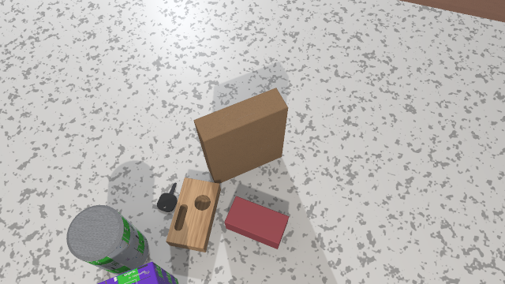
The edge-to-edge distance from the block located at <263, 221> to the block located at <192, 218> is 0.8 inches.
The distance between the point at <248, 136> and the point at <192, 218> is 5.9 inches.
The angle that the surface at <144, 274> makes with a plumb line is 90 deg.
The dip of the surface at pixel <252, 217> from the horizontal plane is 0 deg.
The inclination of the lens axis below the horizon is 63 deg.
